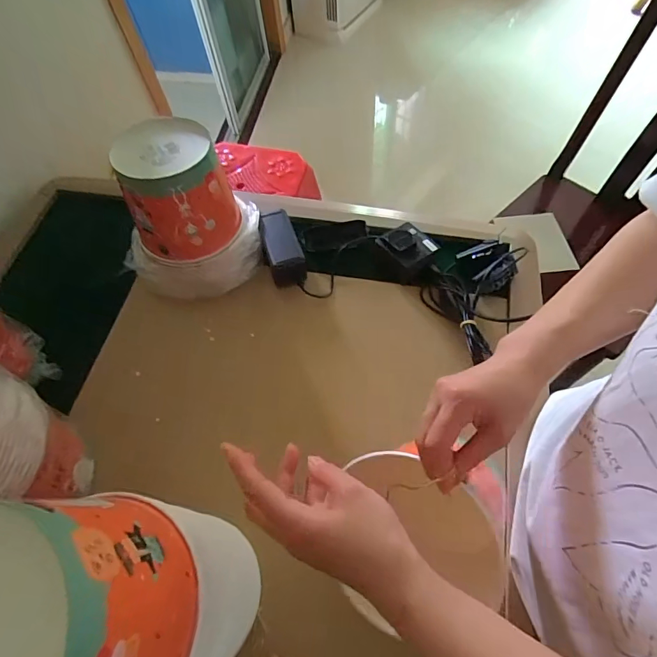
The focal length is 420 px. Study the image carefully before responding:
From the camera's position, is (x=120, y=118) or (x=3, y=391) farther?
(x=120, y=118)

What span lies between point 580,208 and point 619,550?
3.901 ft

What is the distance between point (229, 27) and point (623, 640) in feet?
8.323

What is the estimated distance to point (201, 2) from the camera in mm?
1846

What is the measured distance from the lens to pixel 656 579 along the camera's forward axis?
24.3 centimetres

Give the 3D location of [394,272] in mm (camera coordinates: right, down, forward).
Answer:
(104, -89, 659)

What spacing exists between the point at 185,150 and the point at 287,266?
0.697ft

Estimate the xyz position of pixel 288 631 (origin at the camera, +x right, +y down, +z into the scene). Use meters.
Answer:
(-0.044, 0.336, 0.464)

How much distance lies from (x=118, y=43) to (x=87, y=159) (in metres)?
0.359

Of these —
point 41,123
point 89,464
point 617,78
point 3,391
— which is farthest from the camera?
point 41,123

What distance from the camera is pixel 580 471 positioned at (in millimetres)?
332

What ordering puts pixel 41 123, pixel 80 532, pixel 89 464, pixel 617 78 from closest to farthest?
1. pixel 80 532
2. pixel 89 464
3. pixel 617 78
4. pixel 41 123

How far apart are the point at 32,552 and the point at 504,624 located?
27.7 cm

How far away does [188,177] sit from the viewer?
531 millimetres

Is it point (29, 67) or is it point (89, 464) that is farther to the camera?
point (29, 67)

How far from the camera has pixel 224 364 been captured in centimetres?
64.7

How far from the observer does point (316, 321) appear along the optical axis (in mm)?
655

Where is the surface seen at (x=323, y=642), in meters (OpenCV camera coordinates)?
(-0.005, 0.349, 0.468)

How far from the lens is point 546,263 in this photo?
105.0 cm

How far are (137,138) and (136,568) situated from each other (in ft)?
1.731

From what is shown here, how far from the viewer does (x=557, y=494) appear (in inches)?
14.25

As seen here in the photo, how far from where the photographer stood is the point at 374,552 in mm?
252

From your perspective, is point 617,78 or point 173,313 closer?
point 173,313
